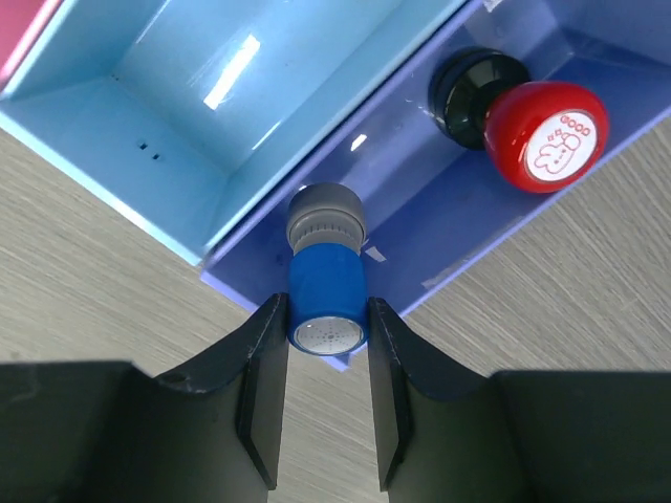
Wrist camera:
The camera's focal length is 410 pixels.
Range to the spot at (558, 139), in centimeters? 12.7 cm
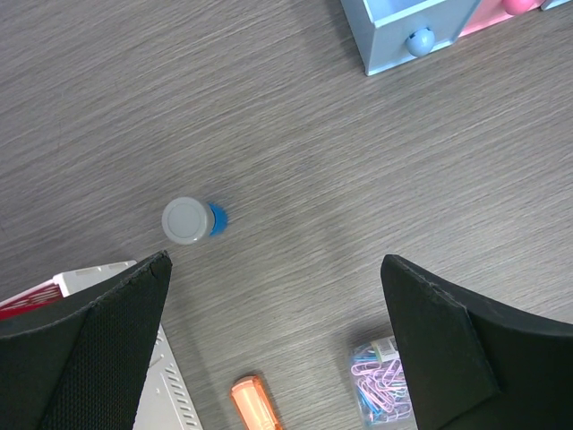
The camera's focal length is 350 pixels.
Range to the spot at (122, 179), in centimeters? 30.6 cm
